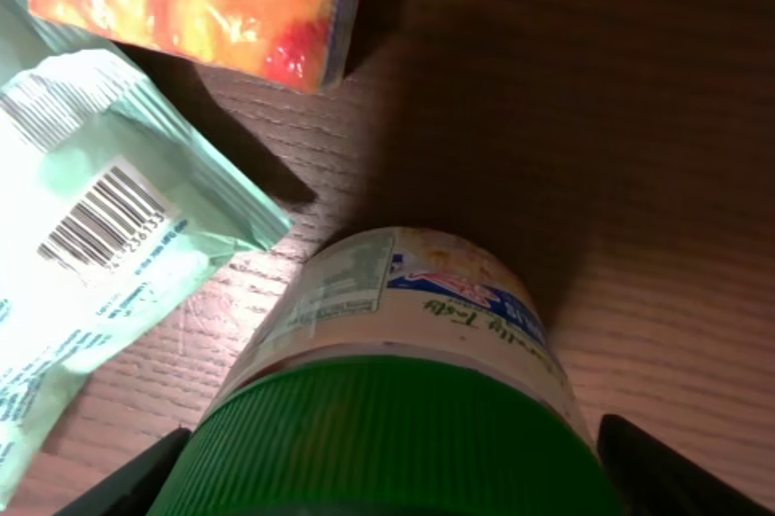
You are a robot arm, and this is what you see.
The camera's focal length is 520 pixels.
**How wide is the barcode at (119, 214), so I know how far to open the claw?**
13 mm.

**Guess the length of the barcode at (119, 214).**
23 mm.

